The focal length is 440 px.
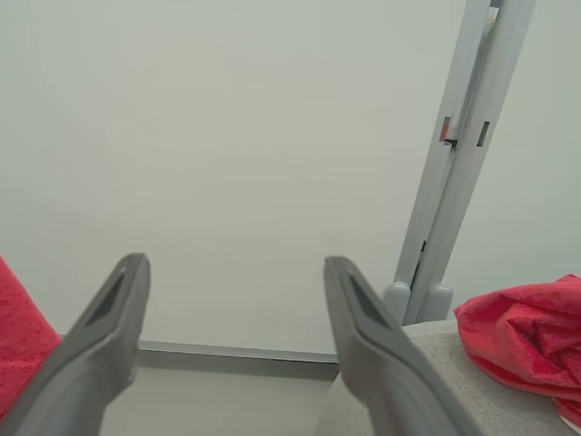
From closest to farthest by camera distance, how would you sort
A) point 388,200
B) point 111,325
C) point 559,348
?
point 111,325, point 559,348, point 388,200

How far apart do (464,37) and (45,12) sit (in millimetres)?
550

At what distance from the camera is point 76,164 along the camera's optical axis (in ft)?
2.018

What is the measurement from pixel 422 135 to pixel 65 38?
51.0cm

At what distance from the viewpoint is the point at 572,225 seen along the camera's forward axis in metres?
0.747

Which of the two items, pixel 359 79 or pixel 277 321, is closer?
pixel 359 79

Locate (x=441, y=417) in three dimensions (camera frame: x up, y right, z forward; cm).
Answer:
(-3.1, 2.3, 7.1)

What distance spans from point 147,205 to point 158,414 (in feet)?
1.175

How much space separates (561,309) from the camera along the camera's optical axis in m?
0.330

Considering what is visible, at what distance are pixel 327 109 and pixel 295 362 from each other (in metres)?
0.510

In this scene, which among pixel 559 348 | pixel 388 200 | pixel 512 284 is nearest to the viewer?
pixel 559 348

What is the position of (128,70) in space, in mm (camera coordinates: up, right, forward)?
(201, -218, 574)

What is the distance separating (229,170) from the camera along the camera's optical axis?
0.649m

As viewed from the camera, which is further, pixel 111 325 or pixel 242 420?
pixel 242 420

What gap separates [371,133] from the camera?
0.655m

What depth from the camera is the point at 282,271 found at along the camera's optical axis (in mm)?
726

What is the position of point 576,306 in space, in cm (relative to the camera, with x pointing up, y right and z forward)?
(-6.0, 19.1, 32.3)

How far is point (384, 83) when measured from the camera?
0.630m

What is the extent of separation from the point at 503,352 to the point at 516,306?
0.035m

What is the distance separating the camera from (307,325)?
0.772 metres

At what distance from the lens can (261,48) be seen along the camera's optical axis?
0.588 meters

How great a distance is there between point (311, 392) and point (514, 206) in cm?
46.2
